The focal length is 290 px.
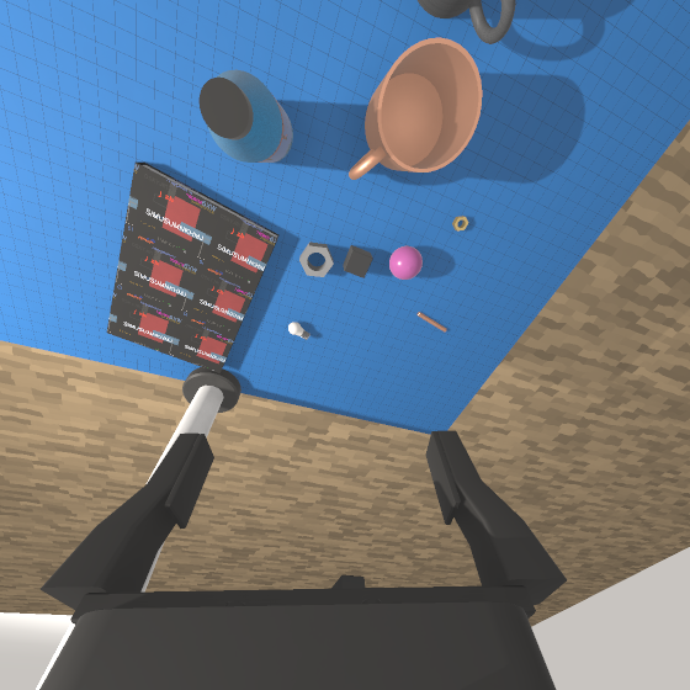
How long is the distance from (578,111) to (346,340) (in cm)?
38.8

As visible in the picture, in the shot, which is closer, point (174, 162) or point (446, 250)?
point (174, 162)

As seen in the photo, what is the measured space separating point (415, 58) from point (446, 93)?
5.4 cm

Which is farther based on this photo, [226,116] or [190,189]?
[190,189]

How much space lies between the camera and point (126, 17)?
10.38 inches

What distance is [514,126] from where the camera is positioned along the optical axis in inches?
12.77

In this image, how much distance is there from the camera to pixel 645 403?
174.8 centimetres

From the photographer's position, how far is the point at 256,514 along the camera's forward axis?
214.6cm

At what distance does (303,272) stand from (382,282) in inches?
4.44

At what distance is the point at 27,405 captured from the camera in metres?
1.48

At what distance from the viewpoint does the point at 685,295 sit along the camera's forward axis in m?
1.36

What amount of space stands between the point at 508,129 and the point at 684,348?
2041 millimetres

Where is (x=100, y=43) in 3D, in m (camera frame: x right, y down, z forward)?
(-0.231, -0.284, 0.271)

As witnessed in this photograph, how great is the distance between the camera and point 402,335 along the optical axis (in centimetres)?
46.3

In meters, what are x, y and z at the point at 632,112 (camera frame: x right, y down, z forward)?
(0.324, -0.262, 0.324)

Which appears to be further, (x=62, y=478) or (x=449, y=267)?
(x=62, y=478)

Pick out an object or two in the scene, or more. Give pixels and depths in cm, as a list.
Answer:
- cube (357, 261): 36.7 cm
- mug (423, 110): 30.9 cm
- bottle (237, 118): 18.4 cm
- book (185, 270): 36.9 cm
- bulb (298, 330): 42.8 cm
- ball (405, 263): 35.8 cm

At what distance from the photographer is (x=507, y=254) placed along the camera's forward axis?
0.40 meters
